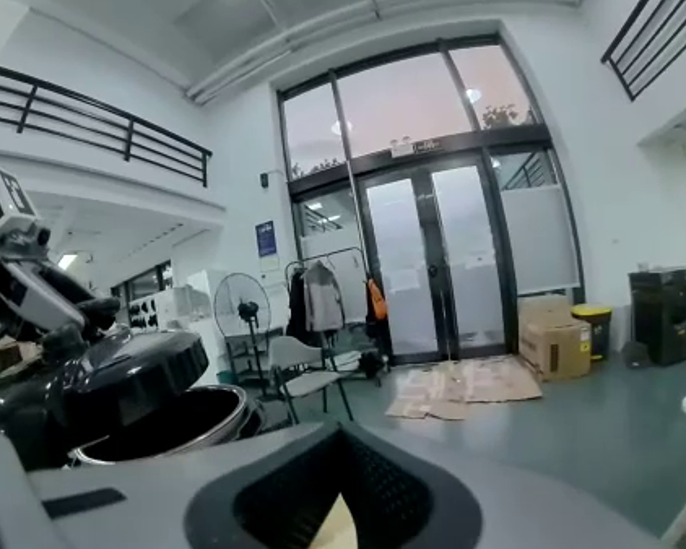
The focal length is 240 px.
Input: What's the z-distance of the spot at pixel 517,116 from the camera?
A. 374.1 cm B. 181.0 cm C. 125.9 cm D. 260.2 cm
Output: D.
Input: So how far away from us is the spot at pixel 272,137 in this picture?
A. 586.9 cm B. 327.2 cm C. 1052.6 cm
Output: B.
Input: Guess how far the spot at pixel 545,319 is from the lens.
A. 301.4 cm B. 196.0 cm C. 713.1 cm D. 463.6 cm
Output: B.
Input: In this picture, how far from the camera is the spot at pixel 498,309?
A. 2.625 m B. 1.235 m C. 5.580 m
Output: A.
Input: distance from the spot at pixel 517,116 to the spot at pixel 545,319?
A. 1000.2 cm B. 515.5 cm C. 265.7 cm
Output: C.
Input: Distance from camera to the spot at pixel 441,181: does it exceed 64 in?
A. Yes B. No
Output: A.
